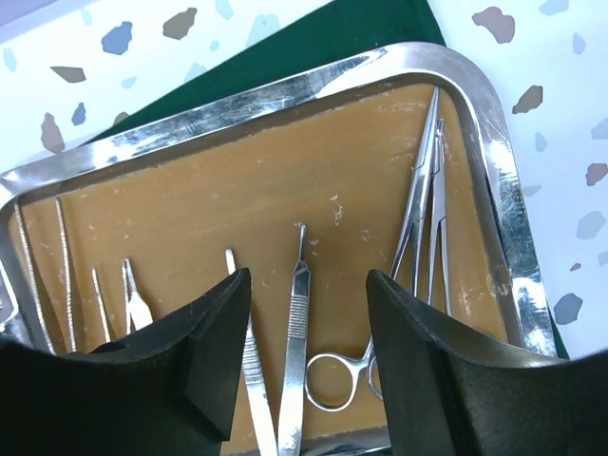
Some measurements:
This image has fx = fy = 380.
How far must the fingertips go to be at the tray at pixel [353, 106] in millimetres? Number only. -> 79
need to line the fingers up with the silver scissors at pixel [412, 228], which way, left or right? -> right
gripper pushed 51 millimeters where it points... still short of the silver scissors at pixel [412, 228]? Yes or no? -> No.
